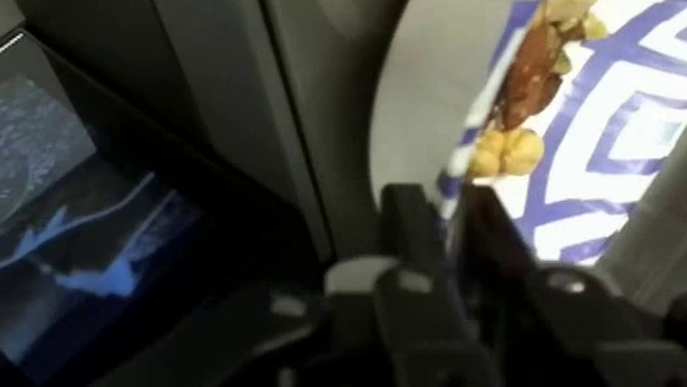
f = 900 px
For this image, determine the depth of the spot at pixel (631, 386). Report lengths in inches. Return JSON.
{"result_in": 4}
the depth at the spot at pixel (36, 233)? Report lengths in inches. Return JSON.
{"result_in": 9}
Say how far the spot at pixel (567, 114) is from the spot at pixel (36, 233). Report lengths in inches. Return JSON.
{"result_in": 6}
